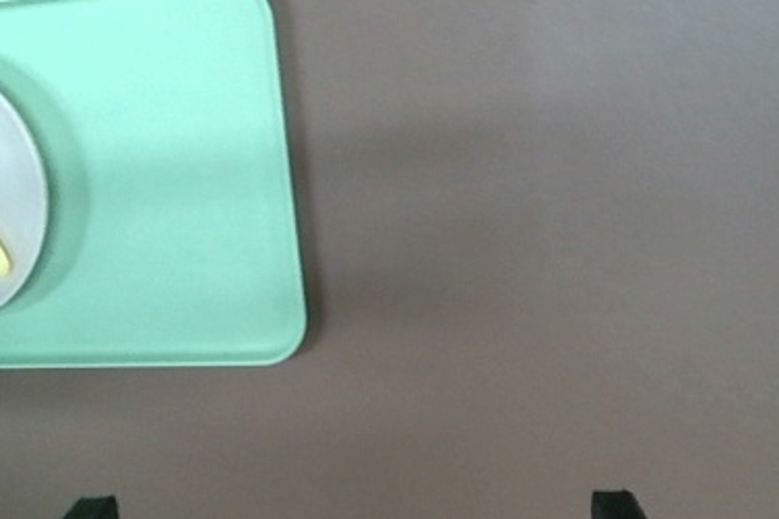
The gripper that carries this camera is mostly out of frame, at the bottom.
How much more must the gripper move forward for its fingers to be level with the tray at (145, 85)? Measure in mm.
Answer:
I'd say 393 mm.
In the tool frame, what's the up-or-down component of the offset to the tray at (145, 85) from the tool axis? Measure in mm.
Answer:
102 mm up in the wrist view.
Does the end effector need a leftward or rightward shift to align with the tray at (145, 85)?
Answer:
The tray at (145, 85)? left.
